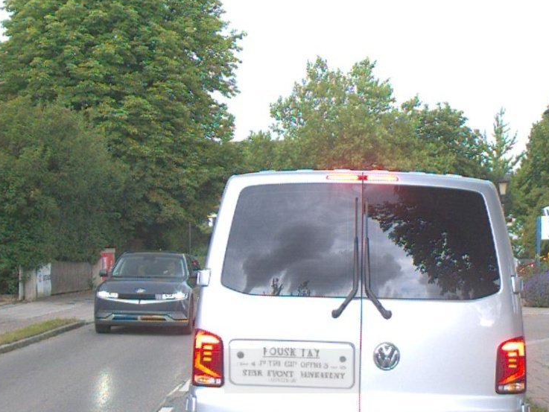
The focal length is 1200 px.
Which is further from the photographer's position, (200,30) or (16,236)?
(200,30)

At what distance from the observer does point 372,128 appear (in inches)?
3131

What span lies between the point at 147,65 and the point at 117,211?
5.84 metres

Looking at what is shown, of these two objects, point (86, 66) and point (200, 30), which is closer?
point (86, 66)

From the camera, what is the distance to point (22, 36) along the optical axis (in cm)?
4909

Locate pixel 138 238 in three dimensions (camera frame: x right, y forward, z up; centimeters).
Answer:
(-640, 5659, -143)

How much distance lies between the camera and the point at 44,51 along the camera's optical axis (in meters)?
48.7

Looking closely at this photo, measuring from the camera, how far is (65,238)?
39.6 m

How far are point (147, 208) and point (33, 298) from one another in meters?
12.7

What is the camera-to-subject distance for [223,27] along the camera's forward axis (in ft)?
178

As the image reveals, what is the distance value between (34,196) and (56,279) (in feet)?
16.3

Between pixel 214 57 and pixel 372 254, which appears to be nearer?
pixel 372 254

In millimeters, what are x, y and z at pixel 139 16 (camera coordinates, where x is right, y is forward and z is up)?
(-5509, 49614, 7359)

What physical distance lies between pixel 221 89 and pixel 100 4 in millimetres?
6439

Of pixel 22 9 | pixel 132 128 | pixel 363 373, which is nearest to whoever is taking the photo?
pixel 363 373

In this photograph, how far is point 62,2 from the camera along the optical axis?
49530mm

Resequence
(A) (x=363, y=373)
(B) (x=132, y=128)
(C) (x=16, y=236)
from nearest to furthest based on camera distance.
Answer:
1. (A) (x=363, y=373)
2. (C) (x=16, y=236)
3. (B) (x=132, y=128)

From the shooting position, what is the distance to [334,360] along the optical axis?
611cm

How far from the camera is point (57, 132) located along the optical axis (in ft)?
120

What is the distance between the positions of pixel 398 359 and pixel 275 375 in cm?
63

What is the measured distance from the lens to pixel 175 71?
48.7 metres

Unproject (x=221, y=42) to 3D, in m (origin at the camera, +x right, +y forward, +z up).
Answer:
(-2.31, 53.32, 6.84)

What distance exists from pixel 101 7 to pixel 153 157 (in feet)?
20.3
